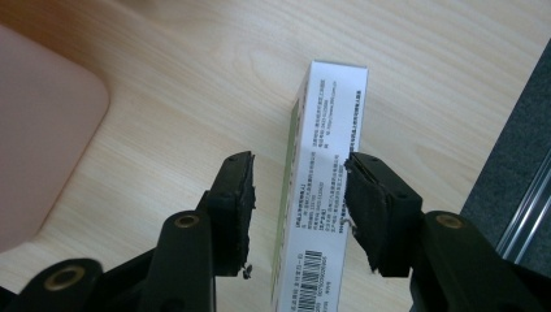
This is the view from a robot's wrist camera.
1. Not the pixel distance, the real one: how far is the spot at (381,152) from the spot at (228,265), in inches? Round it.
Estimated: 7 in.
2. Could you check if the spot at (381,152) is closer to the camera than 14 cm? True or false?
false
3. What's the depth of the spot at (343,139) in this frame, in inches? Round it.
5 in from the camera.
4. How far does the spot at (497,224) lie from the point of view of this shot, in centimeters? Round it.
88 cm, roughly.
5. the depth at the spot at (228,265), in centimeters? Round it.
Somewhere near 8 cm.
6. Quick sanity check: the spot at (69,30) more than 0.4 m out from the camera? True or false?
false
